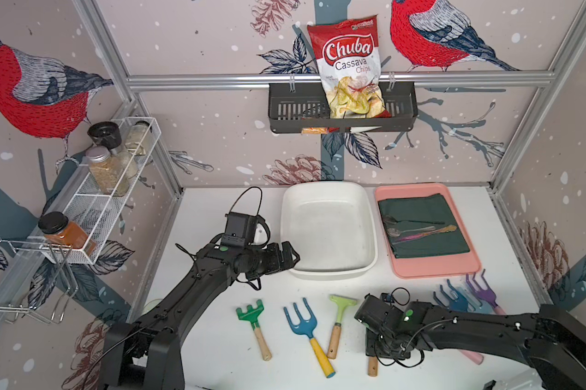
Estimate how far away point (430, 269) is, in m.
0.998
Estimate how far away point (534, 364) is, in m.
0.438
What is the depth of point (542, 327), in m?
0.479
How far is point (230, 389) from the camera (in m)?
0.826
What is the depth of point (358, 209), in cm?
115.8
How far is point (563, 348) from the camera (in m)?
0.490
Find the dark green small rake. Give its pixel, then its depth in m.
(252, 315), 0.920 m
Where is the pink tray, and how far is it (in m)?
(447, 264), 1.014 m
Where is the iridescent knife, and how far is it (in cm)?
(451, 227), 110.0 cm
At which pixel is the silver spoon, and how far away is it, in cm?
(393, 232), 106.9 cm
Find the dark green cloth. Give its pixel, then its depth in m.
(435, 208), 1.153 m
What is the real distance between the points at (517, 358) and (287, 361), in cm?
53.4
